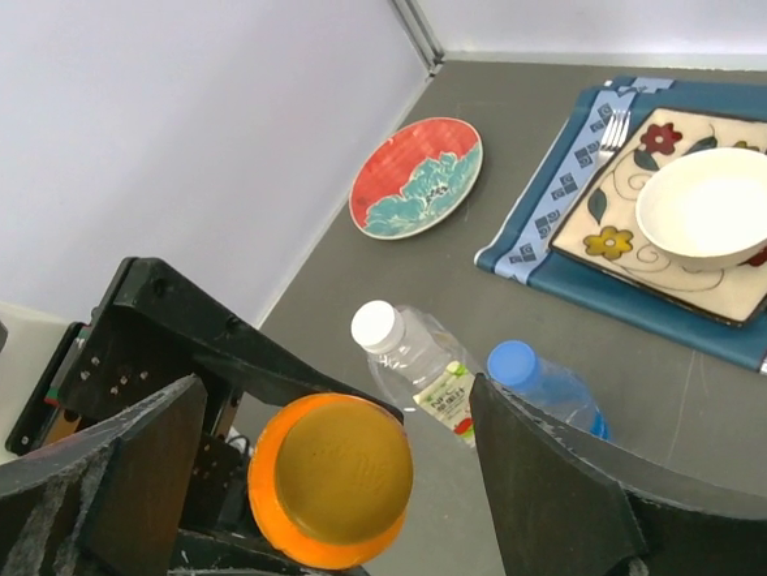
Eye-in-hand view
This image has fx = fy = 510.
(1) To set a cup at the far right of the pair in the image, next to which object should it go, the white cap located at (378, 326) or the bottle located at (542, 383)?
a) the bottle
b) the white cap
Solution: a
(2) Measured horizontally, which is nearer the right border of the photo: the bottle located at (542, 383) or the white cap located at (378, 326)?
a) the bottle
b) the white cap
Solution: a
